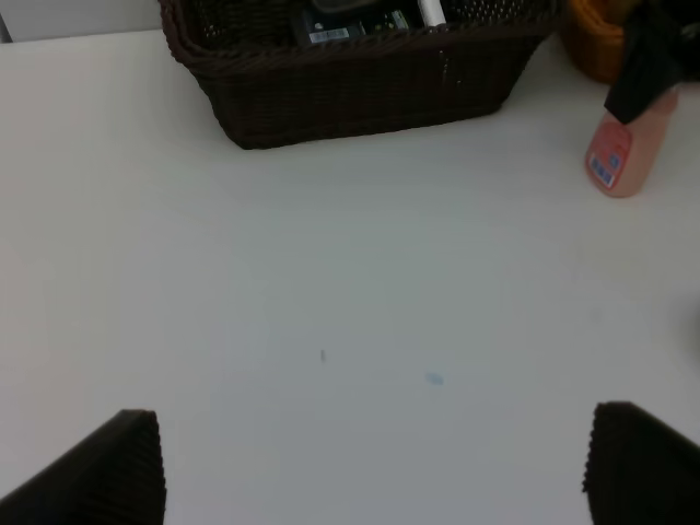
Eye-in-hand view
estimated depth of the point at [354, 216]:
50.4 cm
the point at [302, 342] camera range:
43.6 cm
the point at [448, 272] camera distance:
47.5 cm
